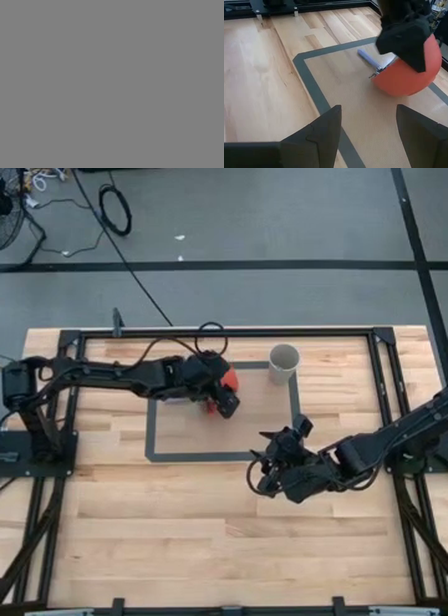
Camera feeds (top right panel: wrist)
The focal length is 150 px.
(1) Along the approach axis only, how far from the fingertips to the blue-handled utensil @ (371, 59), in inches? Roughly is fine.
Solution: 12
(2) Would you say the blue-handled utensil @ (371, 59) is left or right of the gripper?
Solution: right
